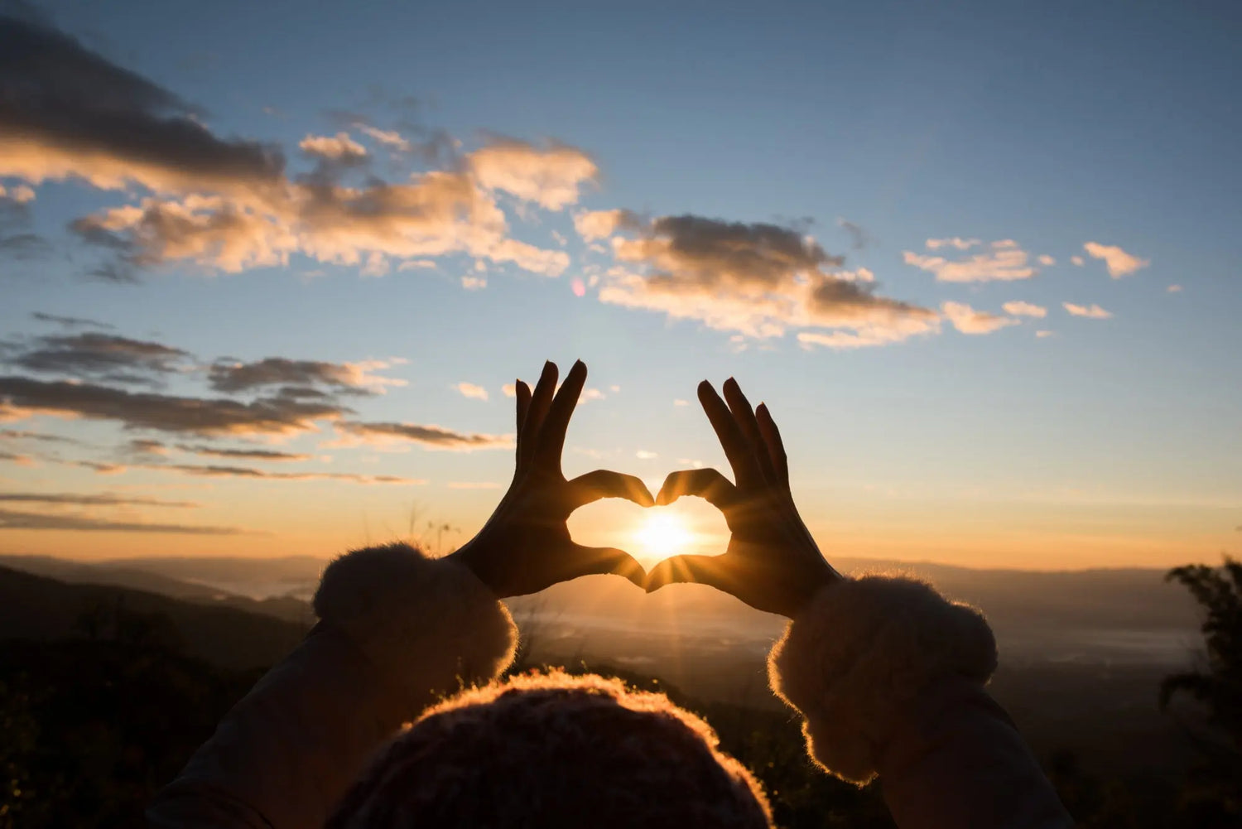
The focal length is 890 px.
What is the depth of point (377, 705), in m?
0.625
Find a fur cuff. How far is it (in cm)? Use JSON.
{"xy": [872, 665], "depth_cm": 62.1}
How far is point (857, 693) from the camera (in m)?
0.621
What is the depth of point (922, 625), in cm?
62.0
